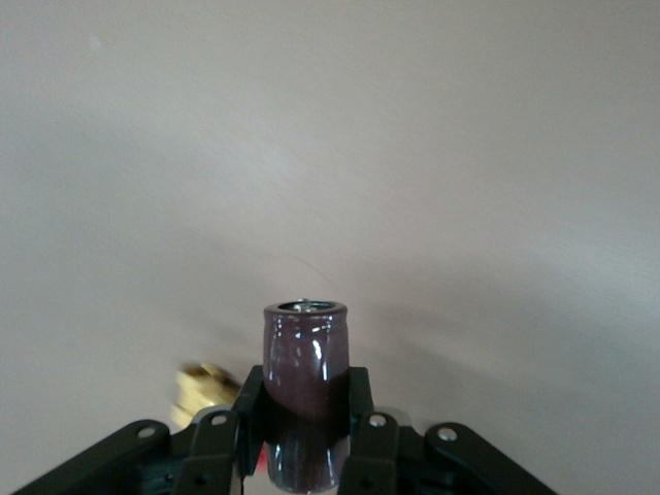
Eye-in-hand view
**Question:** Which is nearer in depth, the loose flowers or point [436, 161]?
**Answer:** Not in view.

